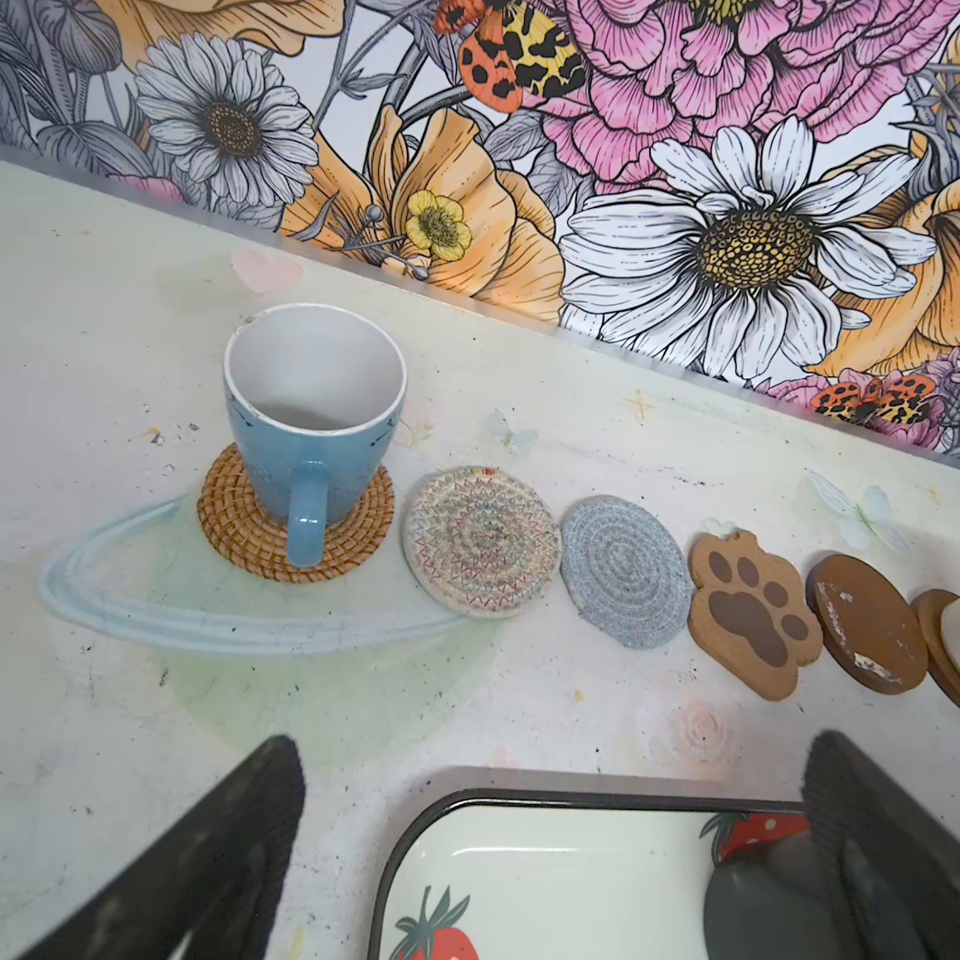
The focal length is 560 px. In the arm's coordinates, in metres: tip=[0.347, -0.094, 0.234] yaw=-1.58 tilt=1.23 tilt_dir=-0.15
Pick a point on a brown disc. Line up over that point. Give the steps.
Brown disc: at (243, 533)
Where the gripper would land: (373, 909)
Gap right in the image ≈ -0.103 m
Gap up in the image ≈ 0.157 m
Image right, in the arm's axes = (cos(yaw), sin(yaw)) = (cos(-1.58), sin(-1.58)) = (-0.009, -1.000)
Image up, in the arm's axes = (-sin(yaw), cos(yaw)) = (1.000, -0.009)
Move = gap right · image right + gap up · image up = -0.103 · (-0.009, -1.000) + 0.157 · (1.000, -0.009) = (0.158, 0.102) m
Target = tip + move = (0.347, -0.094) + (0.158, 0.102) = (0.505, 0.008) m
Length of the move = √(0.158² + 0.102²) = 0.188 m
Lined up before the move (within 0.02 m)? 0.188 ≥ 0.02, so no
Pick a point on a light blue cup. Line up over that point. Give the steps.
Light blue cup: at (315, 367)
Where the gripper would land: (373, 909)
Gap right in the image ≈ -0.086 m
Gap up in the image ≈ 0.217 m
Image right, in the arm's axes = (cos(yaw), sin(yaw)) = (cos(-1.58), sin(-1.58)) = (-0.009, -1.000)
Image up, in the arm's axes = (-sin(yaw), cos(yaw)) = (1.000, -0.009)
Move = gap right · image right + gap up · image up = -0.086 · (-0.009, -1.000) + 0.217 · (1.000, -0.009) = (0.218, 0.084) m
Target = tip + move = (0.347, -0.094) + (0.218, 0.084) = (0.565, -0.010) m
Length of the move = √(0.218² + 0.084²) = 0.234 m
Lined up before the move (within 0.02 m)? 0.234 ≥ 0.02, so no
